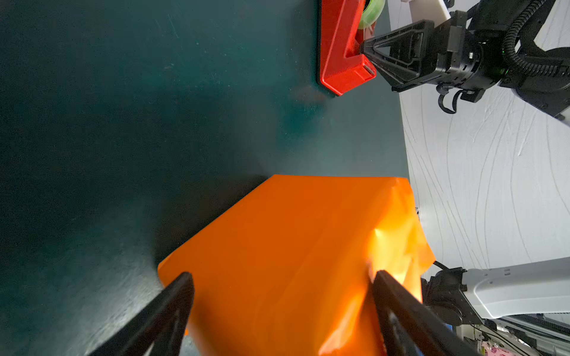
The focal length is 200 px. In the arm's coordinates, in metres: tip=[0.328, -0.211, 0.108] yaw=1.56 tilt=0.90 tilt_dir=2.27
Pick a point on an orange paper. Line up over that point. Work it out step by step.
Orange paper: at (278, 246)
Spot straight below the gripper: (282, 286)
Gap right in the picture ≈ 0.012 m (as if seen from straight overhead; perspective puts the point's pixel left of the landing spot)
Gap up in the picture ≈ 0.012 m
Picture right, in the arm's axes = (cos(yaw), sin(yaw)) = (cos(1.56), sin(1.56)) = (0.011, 1.000)
Picture up, in the arm's axes = (-sin(yaw), cos(yaw)) = (-1.000, 0.011)
Move = gap right × picture right + gap up × picture up = 0.012 × (0.011, 1.000) + 0.012 × (-1.000, 0.011) = (-0.012, 0.012) m
Target = tip + move = (0.328, -0.211) + (-0.012, 0.012) = (0.316, -0.199) m
Distance to move = √((-0.012)² + 0.012²) = 0.017 m
Lined up before moving (within 0.02 m)? 0.017 < 0.02, so yes
